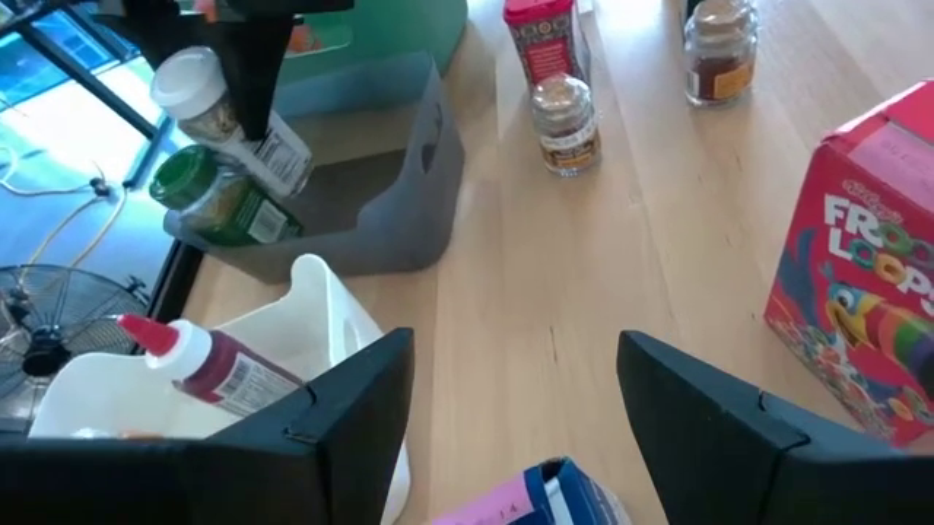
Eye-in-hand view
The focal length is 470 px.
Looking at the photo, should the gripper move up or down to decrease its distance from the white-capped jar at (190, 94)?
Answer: up
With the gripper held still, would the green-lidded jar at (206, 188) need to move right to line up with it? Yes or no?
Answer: yes
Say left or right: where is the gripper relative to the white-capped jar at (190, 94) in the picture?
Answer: right
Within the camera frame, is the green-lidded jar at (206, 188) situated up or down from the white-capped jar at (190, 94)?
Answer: down
